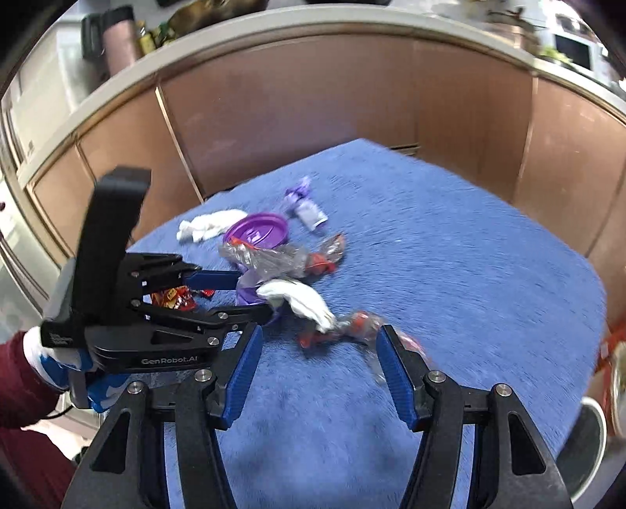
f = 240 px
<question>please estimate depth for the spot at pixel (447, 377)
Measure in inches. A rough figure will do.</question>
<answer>3</answer>
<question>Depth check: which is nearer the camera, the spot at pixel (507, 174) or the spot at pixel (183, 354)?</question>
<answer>spot at pixel (183, 354)</answer>
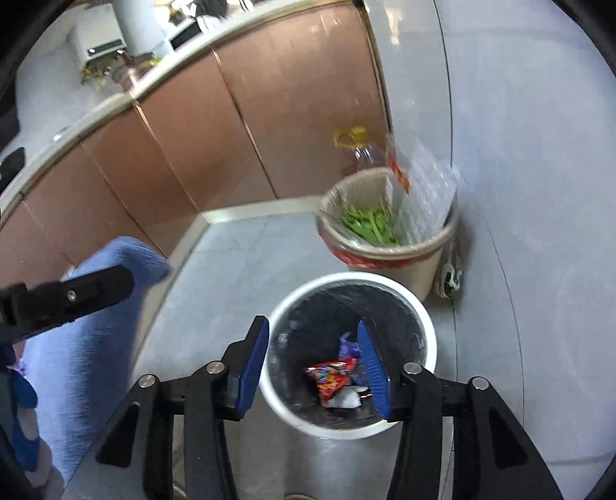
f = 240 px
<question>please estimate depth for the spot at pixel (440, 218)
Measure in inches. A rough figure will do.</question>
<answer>14</answer>
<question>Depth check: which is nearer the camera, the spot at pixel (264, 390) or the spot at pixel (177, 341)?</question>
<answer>spot at pixel (264, 390)</answer>
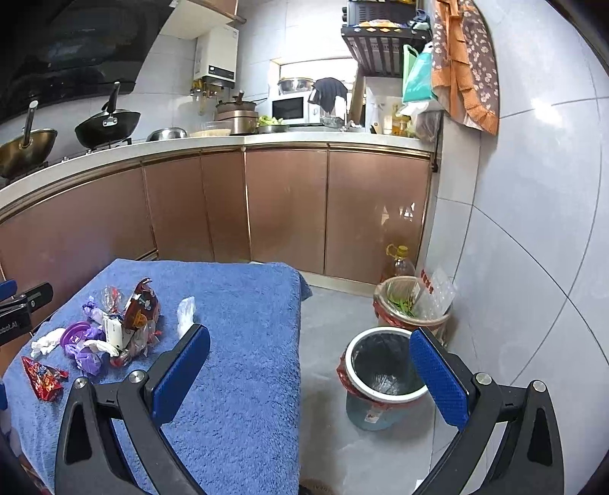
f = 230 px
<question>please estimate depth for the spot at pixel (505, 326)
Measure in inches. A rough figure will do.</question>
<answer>14</answer>
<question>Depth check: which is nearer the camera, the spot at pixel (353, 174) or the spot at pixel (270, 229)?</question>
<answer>spot at pixel (353, 174)</answer>
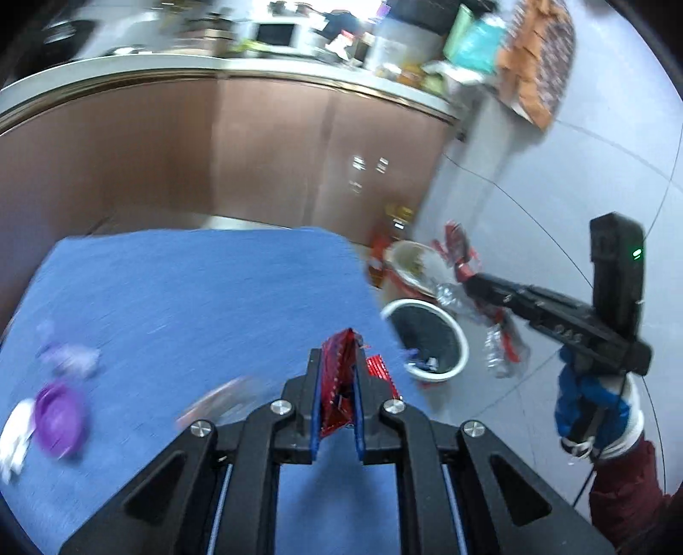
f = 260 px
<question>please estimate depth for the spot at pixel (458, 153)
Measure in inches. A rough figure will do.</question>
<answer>30</answer>
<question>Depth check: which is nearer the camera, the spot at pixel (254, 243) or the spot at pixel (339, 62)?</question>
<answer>spot at pixel (254, 243)</answer>
